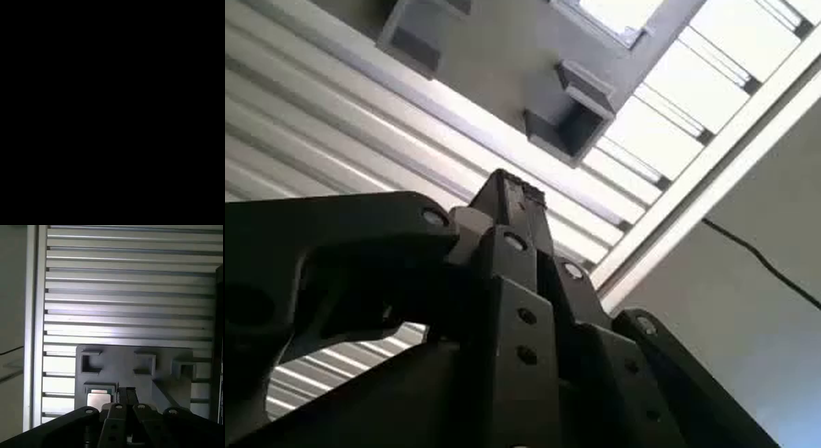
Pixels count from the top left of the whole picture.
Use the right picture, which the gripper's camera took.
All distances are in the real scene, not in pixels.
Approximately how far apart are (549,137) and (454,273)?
8.54 inches

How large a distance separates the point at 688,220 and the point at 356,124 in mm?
231

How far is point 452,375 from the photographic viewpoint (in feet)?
0.271

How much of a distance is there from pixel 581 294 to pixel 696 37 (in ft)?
0.827

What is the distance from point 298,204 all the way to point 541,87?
24.8cm

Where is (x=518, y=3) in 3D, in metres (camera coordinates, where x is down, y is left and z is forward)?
(-0.120, 0.003, 0.295)

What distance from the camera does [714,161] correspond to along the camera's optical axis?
14.29 inches

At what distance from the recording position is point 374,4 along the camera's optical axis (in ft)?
0.958

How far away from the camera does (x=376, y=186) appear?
0.356 metres

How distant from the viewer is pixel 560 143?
0.314m

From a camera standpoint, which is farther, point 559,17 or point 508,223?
point 559,17

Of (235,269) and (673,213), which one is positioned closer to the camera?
(235,269)

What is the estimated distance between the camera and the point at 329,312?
9.4 centimetres

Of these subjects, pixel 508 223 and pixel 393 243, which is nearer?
pixel 393 243

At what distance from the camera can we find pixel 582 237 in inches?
15.22

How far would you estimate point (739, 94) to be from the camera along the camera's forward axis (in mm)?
339

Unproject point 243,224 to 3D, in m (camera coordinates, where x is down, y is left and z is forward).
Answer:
(0.000, 0.042, 0.080)

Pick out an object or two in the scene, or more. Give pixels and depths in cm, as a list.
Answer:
- ribbed tabletop (261, 128): 32.8 cm
